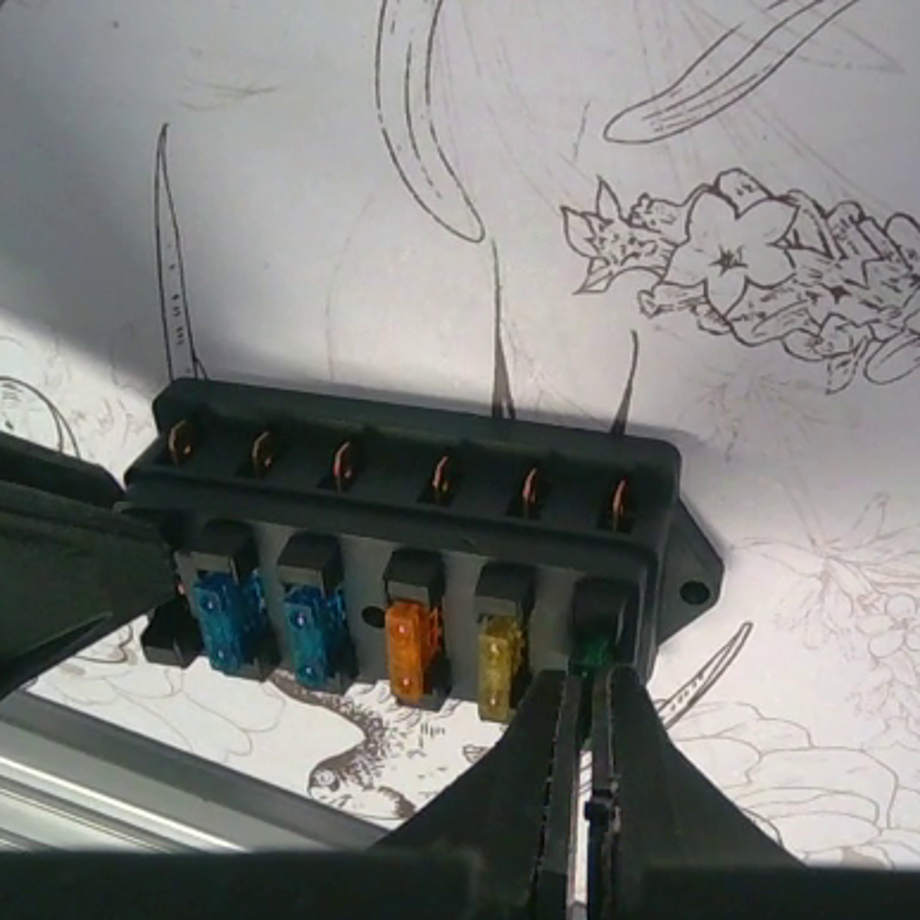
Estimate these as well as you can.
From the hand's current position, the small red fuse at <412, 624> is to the left.
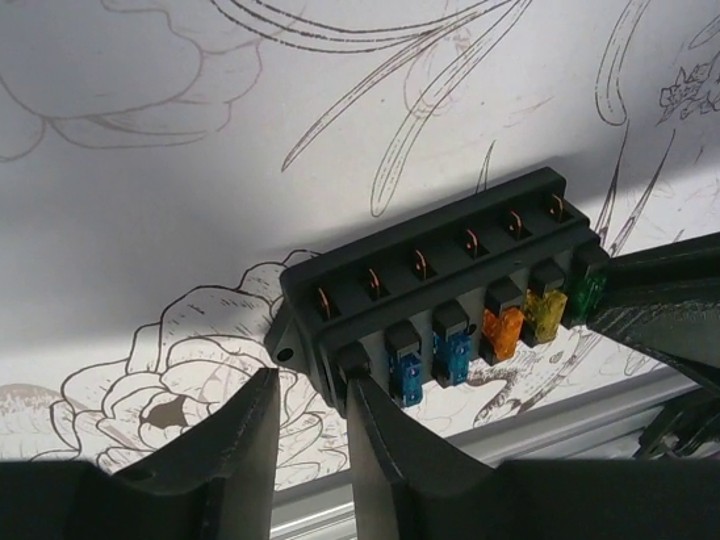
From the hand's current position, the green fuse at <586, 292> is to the right.
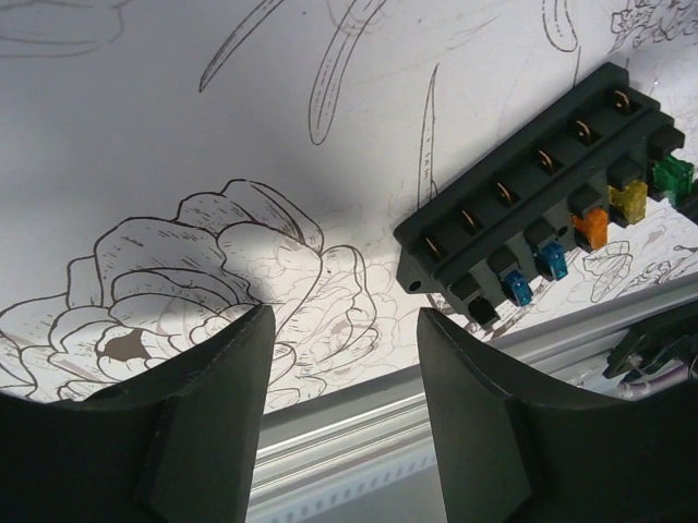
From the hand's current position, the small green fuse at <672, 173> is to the right.
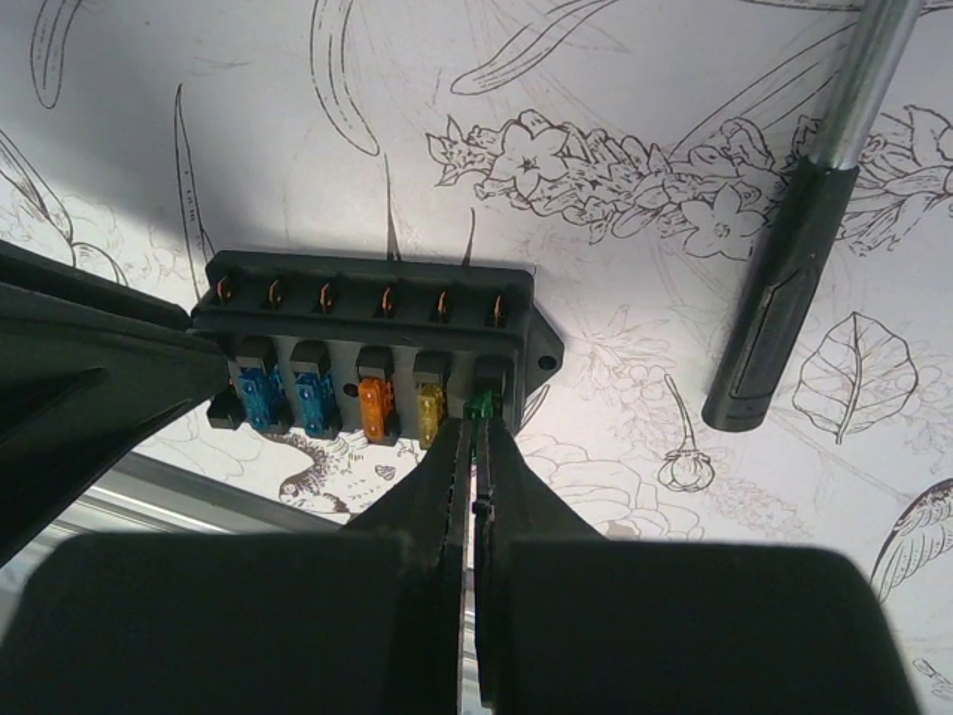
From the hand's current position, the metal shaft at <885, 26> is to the right.
